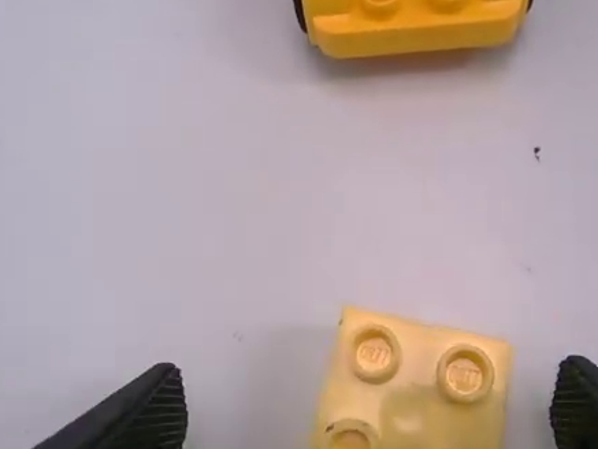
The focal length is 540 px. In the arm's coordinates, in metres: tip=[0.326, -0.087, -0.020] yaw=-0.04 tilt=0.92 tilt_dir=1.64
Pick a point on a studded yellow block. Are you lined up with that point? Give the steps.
Studded yellow block: at (405, 444)
Going straight down, the gripper lands at: (370, 390)
Offset right in the picture ≈ 0.005 m
Offset up in the picture ≈ -0.009 m
Picture right, in the arm's axes = (cos(yaw), sin(yaw)) = (cos(-0.04), sin(-0.04)) = (0.999, -0.040)
Picture up, in the arm's axes = (-sin(yaw), cos(yaw)) = (0.040, 0.999)
Move = offset right * picture right + offset up * picture up = 0.005 * (0.999, -0.040) + (-0.009) * (0.040, 0.999) = (0.005, -0.009) m
New position = tip + move = (0.326, -0.087) + (0.005, -0.009) = (0.331, -0.096) m
Length of the move = sqrt(0.005^2 + (-0.009)^2) = 0.010 m
Lined up (within 0.02 m)? 0.010 < 0.02, so yes
